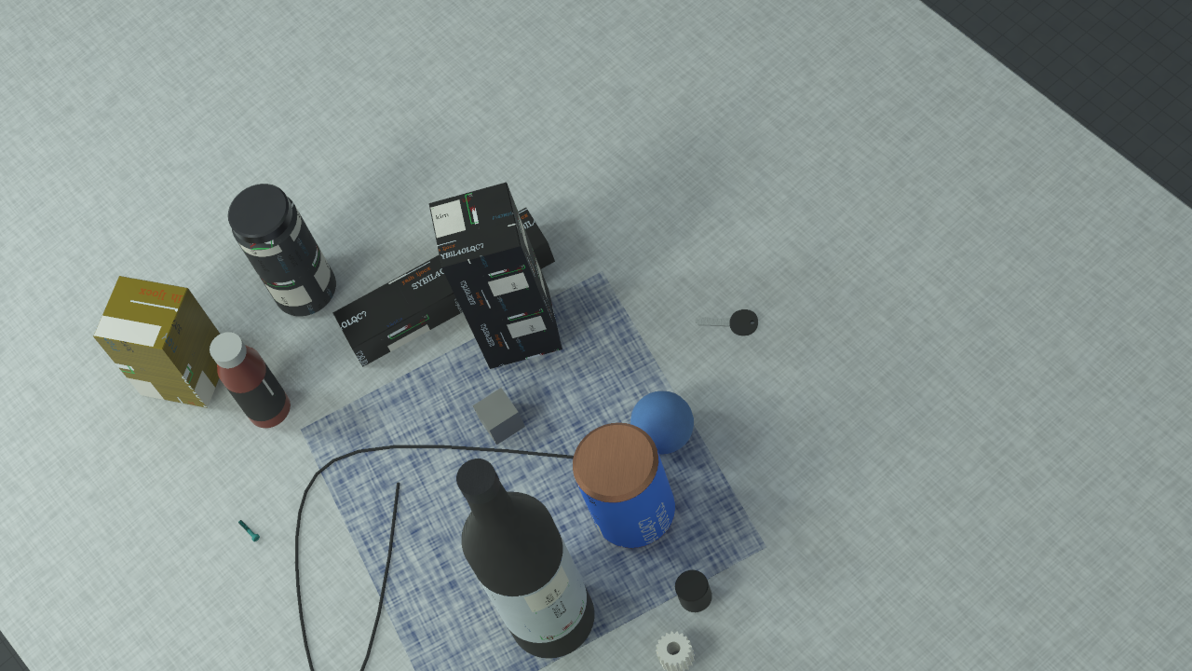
### the box near (495,275) how wide
Use cm. Round it. Say it as you would aloud.
Eight centimetres

### How wide does the hand have to open to take the ball? Use cm. Round it. Say it as you would aloud.
Six centimetres

### Tell me the width of the can near (624,485) in the real world. Use cm. Round it. Say it as you would aloud.
Seven centimetres

